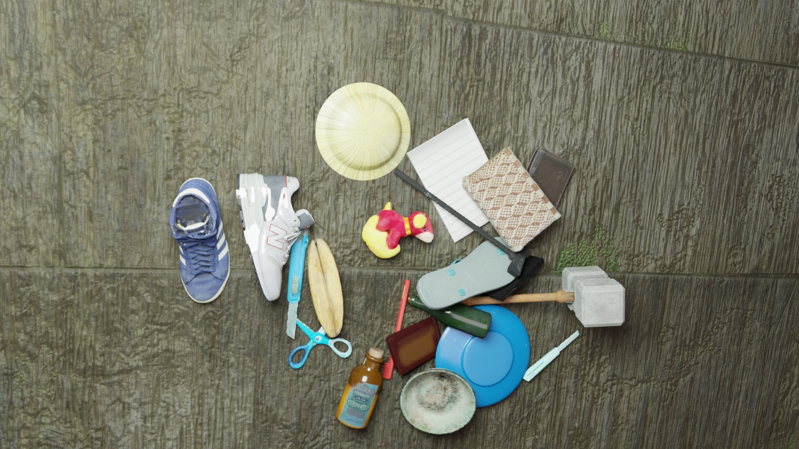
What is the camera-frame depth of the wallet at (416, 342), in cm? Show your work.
Opposite edges: (391, 357), (440, 334)
True size parallel to the image plane ≈ 11.3 cm
Apparent size = √((440 − 391)² + (357 − 334)²) = 54 px
Focal length ≈ 570 px
Distance = focal length × true size / apparent size = 570 × 11.3 / 54 = 119.3 cm
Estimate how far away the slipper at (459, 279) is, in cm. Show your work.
Opposite edges: (423, 302), (508, 255)
True size parallel to the image plane ≈ 19.5 cm
Apparent size = √((508 − 423)² + (302 − 255)²) = 97 px
Distance = focal length × true size / apparent size = 570 × 19.5 / 97 = 114.6 cm
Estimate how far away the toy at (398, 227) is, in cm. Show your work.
Opposite edges: (361, 230), (433, 230)
True size parallel to the image plane ≈ 14.0 cm
Apparent size = 433 − 361 = 72 px
Distance = focal length × true size / apparent size = 570 × 14.0 / 72 = 110.8 cm
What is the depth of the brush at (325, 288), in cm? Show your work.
Opposite edges: (315, 239), (335, 337)
True size parallel to the image plane ≈ 19.2 cm
Apparent size = √((335 − 315)² + (337 − 239)²) = 100 px
Distance = focal length × true size / apparent size = 570 × 19.2 / 100 = 109.4 cm
